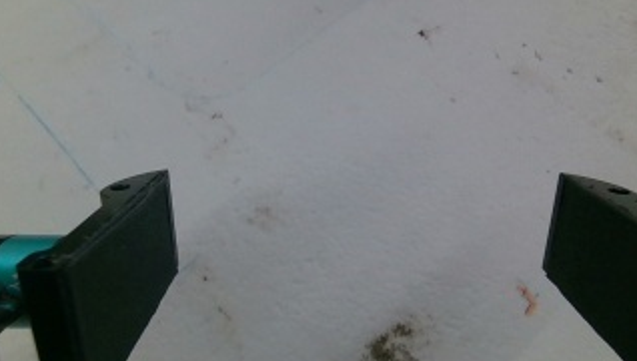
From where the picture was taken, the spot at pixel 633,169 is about 0.190 m away.
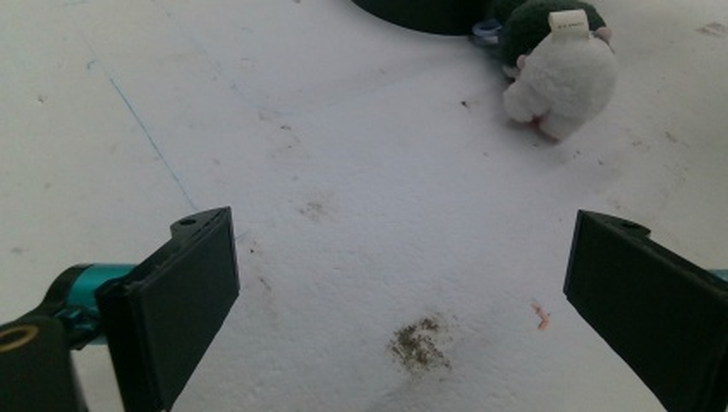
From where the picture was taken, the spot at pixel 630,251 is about 0.079 m away.
